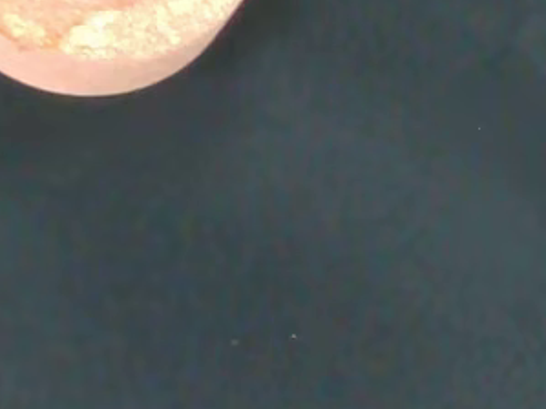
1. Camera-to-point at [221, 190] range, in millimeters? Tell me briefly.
Close to 267mm.
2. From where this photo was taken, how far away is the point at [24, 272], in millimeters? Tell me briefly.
Maybe 251mm.
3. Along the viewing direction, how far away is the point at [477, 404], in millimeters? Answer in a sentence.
I'd say 278mm.
